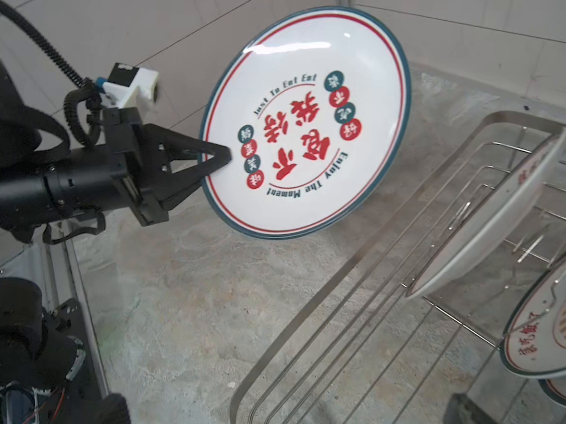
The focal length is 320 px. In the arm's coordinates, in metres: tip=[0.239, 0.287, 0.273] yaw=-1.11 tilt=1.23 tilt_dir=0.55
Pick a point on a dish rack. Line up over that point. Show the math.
Dish rack: at (338, 405)
Going straight down, the gripper lands: below the picture
Gap right in the picture ≈ -0.001 m
Gap up in the picture ≈ 0.072 m
Picture right, in the arm's axes = (cos(yaw), sin(yaw)) = (cos(-1.11), sin(-1.11)) = (0.445, -0.896)
Picture up, in the arm's axes = (-sin(yaw), cos(yaw)) = (0.896, 0.445)
Move = gap right × picture right + gap up × picture up = -0.001 × (0.445, -0.896) + 0.072 × (0.896, 0.445) = (0.064, 0.033) m
Goal = tip + move = (0.239, 0.287) + (0.064, 0.033) = (0.303, 0.320) m
Length of the move = √(0.064² + 0.033²) = 0.072 m
Lined up already (within 0.02 m)? 0.072 ≥ 0.02, so no
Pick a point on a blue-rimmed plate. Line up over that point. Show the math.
Blue-rimmed plate: at (309, 107)
Going straight down, the gripper lands: below the picture
Gap right in the picture ≈ 0.021 m
Gap up in the picture ≈ 0.245 m
Picture right, in the arm's axes = (cos(yaw), sin(yaw)) = (cos(-1.11), sin(-1.11)) = (0.445, -0.896)
Picture up, in the arm's axes = (-sin(yaw), cos(yaw)) = (0.896, 0.445)
Move = gap right × picture right + gap up × picture up = 0.021 × (0.445, -0.896) + 0.245 × (0.896, 0.445) = (0.229, 0.090) m
Goal = tip + move = (0.239, 0.287) + (0.229, 0.090) = (0.468, 0.377) m
Length of the move = √(0.229² + 0.090²) = 0.246 m
Lined up already (within 0.02 m)? 0.246 ≥ 0.02, so no
